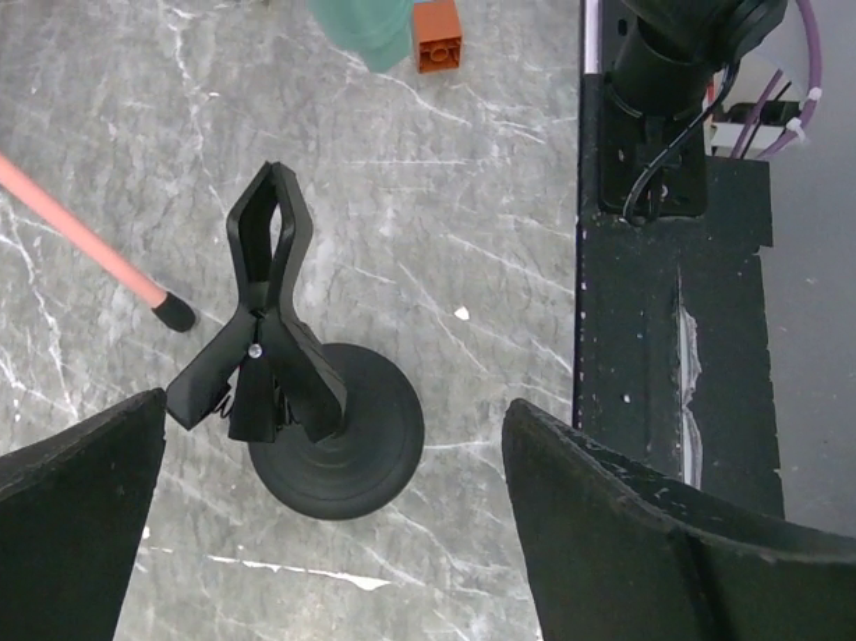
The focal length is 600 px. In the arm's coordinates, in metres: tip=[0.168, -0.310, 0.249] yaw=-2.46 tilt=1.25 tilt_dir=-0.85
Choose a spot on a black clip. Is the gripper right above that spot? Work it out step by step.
Black clip: at (262, 298)
Where the gripper would land: (342, 427)
Error right in the image ≈ -0.021 m
Error up in the image ≈ 0.033 m
Image right, in the arm's axes = (cos(yaw), sin(yaw)) = (cos(-2.46), sin(-2.46)) = (-0.777, -0.630)
Image up, in the arm's axes = (-sin(yaw), cos(yaw)) = (0.630, -0.777)
Move = error right × image right + error up × image up = -0.021 × (-0.777, -0.630) + 0.033 × (0.630, -0.777) = (0.037, -0.012) m
New position = tip + move = (0.168, -0.310) + (0.037, -0.012) = (0.205, -0.322) m
Length of the move = √(0.037² + (-0.012)²) = 0.039 m
Lined up (within 0.02 m)? 0.039 ≥ 0.02, so no
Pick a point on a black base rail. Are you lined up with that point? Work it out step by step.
Black base rail: at (675, 350)
Where the gripper would land: (342, 427)
Error right in the image ≈ 0.184 m
Error up in the image ≈ 0.092 m
Image right, in the arm's axes = (cos(yaw), sin(yaw)) = (cos(-2.46), sin(-2.46)) = (-0.777, -0.630)
Image up, in the arm's axes = (-sin(yaw), cos(yaw)) = (0.630, -0.777)
Move = error right × image right + error up × image up = 0.184 × (-0.777, -0.630) + 0.092 × (0.630, -0.777) = (-0.085, -0.187) m
New position = tip + move = (0.168, -0.310) + (-0.085, -0.187) = (0.083, -0.497) m
Length of the move = √((-0.085)² + (-0.187)²) = 0.205 m
Lined up (within 0.02 m)? 0.205 ≥ 0.02, so no
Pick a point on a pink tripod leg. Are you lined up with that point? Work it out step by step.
Pink tripod leg: at (6, 173)
Where the gripper would land: (342, 427)
Error right in the image ≈ -0.198 m
Error up in the image ≈ 0.159 m
Image right, in the arm's axes = (cos(yaw), sin(yaw)) = (cos(-2.46), sin(-2.46)) = (-0.777, -0.630)
Image up, in the arm's axes = (-sin(yaw), cos(yaw)) = (0.630, -0.777)
Move = error right × image right + error up × image up = -0.198 × (-0.777, -0.630) + 0.159 × (0.630, -0.777) = (0.254, 0.001) m
New position = tip + move = (0.168, -0.310) + (0.254, 0.001) = (0.422, -0.309) m
Length of the move = √(0.254² + 0.001²) = 0.254 m
Lined up (within 0.02 m)? 0.254 ≥ 0.02, so no
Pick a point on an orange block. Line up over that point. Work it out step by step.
Orange block: at (438, 31)
Where the gripper would land: (342, 427)
Error right in the image ≈ 0.043 m
Error up in the image ≈ 0.328 m
Image right, in the arm's axes = (cos(yaw), sin(yaw)) = (cos(-2.46), sin(-2.46)) = (-0.777, -0.630)
Image up, in the arm's axes = (-sin(yaw), cos(yaw)) = (0.630, -0.777)
Move = error right × image right + error up × image up = 0.043 × (-0.777, -0.630) + 0.328 × (0.630, -0.777) = (0.173, -0.282) m
New position = tip + move = (0.168, -0.310) + (0.173, -0.282) = (0.341, -0.592) m
Length of the move = √(0.173² + (-0.282)²) = 0.331 m
Lined up before moving (within 0.02 m)? 0.331 ≥ 0.02, so no
